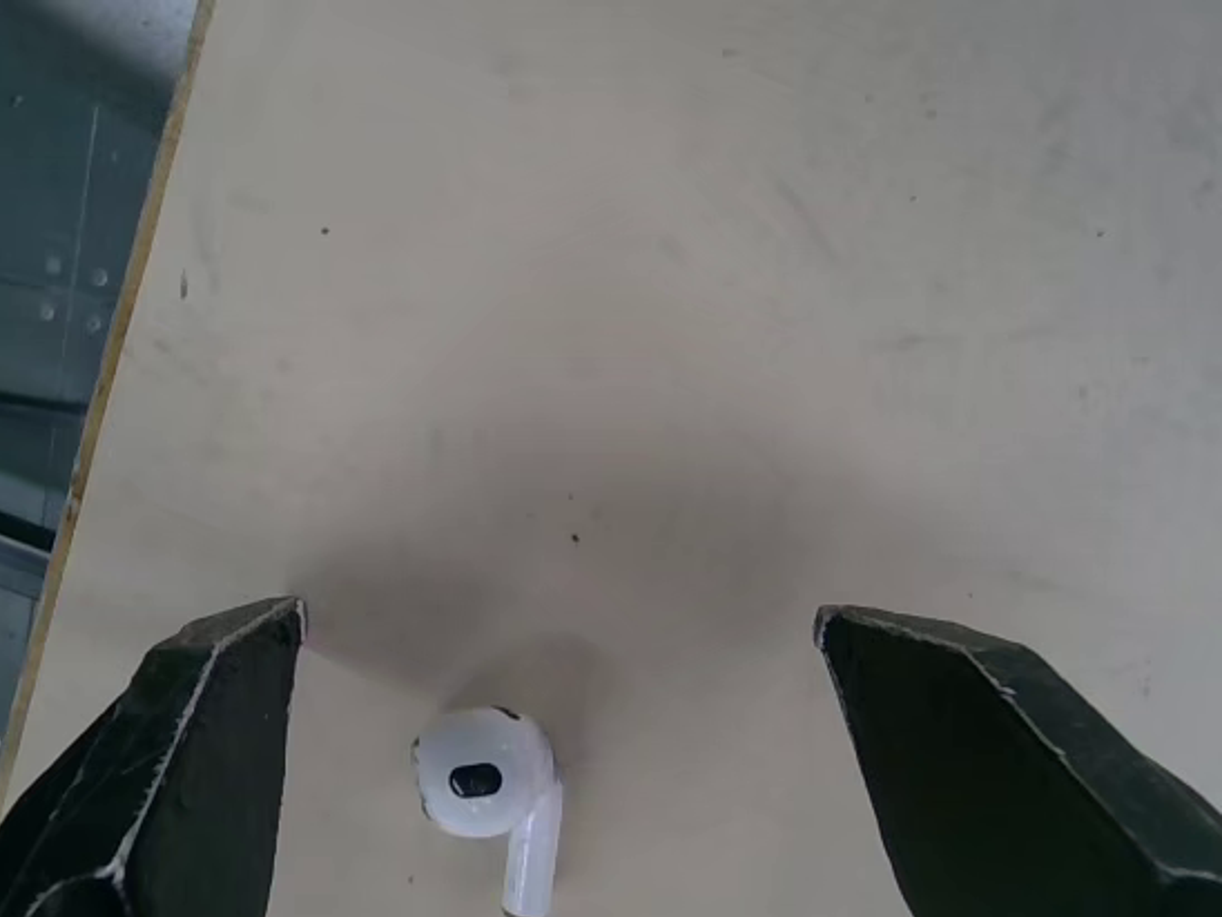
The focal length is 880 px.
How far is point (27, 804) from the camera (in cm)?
6.2
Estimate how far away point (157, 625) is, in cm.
10.7
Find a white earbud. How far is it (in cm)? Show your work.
Pixel: (487, 768)
Edge pixels: (443, 828), (561, 802)
Apparent span = √((561 - 443)² + (828 - 802)²) = 121 px
Real span ≈ 1.5 cm
Distance from the camera = focal length × real span / apparent span = 880 × 1.5 / 121 = 10.9 cm
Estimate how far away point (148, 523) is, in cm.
10.4
